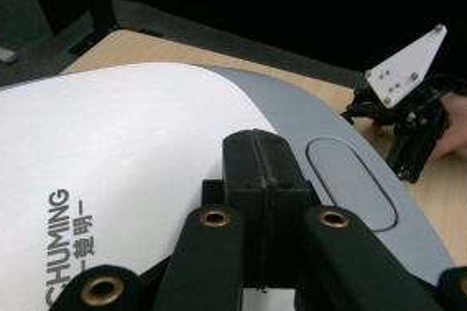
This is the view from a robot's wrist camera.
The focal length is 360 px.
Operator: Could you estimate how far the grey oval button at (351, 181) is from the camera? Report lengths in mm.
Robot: 121 millimetres
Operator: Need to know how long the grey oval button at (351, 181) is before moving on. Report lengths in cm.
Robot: 3.8 centimetres
